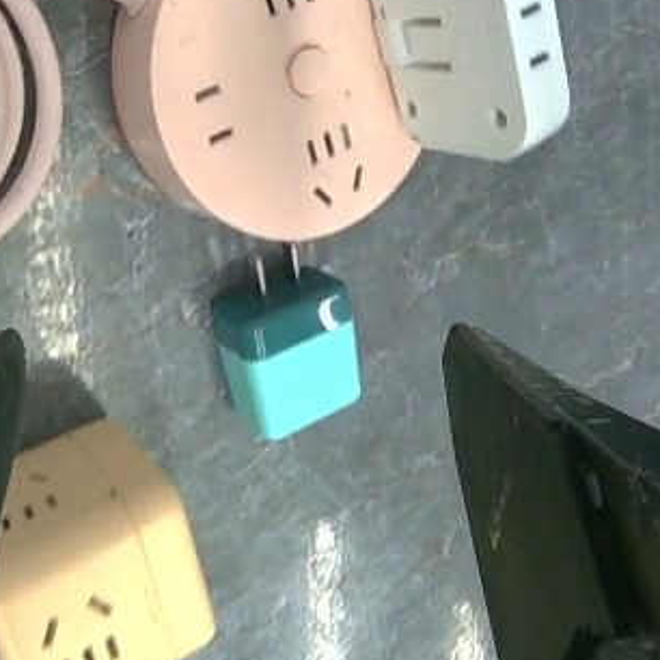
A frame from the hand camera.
If you traced a finger across the picture starting from its left side, would it hit the white plug located at 466,29 after the round pink socket located at 270,83?
=> Yes
If this photo were rotated a quarter turn clockwise, would the round pink socket located at 270,83 end up below or above the cream cube socket located at 91,602?
=> Below
A card covers exactly one half of the image, right or left. Which half must it be if the cream cube socket located at 91,602 is hidden?
=> Left
A lid slides in horizontally and hides the teal plug located at 285,352 only after hiding the white plug located at 466,29. From which side of the image does it enter: right or left?
=> Right
